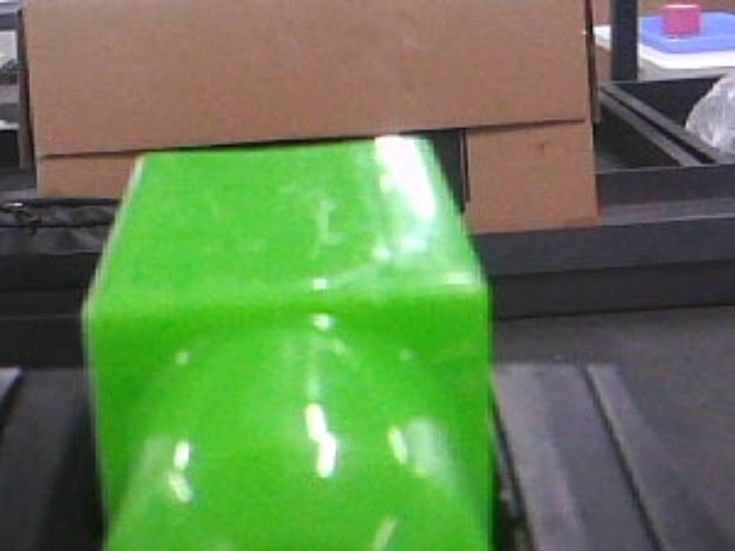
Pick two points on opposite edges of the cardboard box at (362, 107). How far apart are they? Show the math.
Physical size ≈ 44.5 cm
Edges: (30, 128), (588, 93)
Size in pixels = √((588 - 30)² + (128 - 93)²) = 559 px
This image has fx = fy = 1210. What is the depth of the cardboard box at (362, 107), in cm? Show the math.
Distance = focal length × physical size / size in pixels = 1210 × 44.5 / 559 = 96.3 cm
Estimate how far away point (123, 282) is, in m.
0.091
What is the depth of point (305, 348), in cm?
8.6
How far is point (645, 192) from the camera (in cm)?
117.9
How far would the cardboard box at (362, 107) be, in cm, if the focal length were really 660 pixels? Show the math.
Distance = focal length × physical size / size in pixels = 660 × 44.5 / 559 = 52.5 cm
